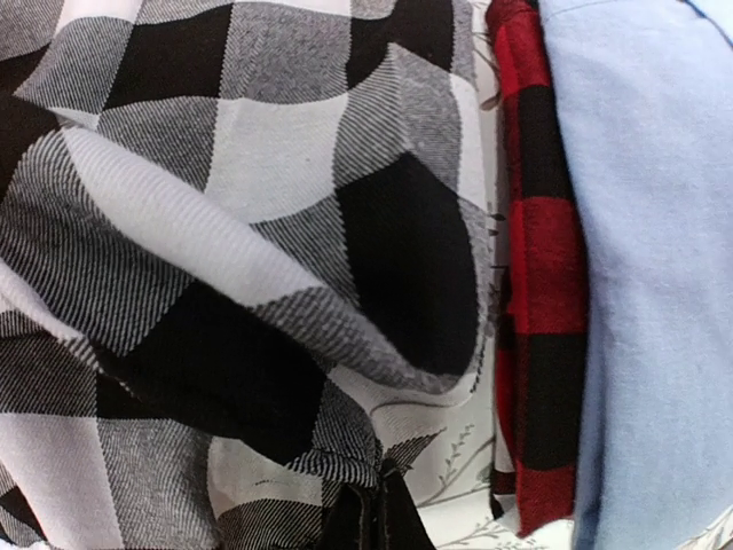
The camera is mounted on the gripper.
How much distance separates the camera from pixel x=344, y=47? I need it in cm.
10.7 cm
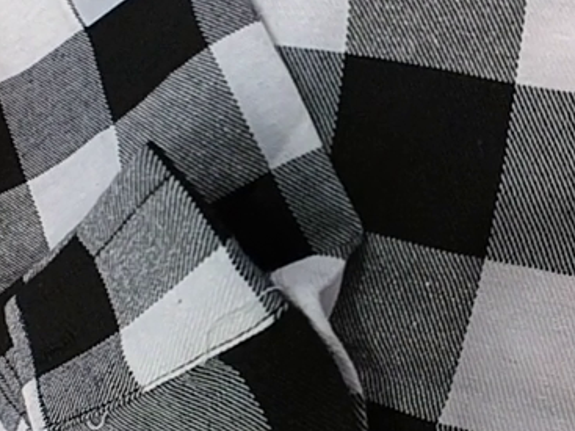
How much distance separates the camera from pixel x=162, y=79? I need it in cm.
13.8 cm
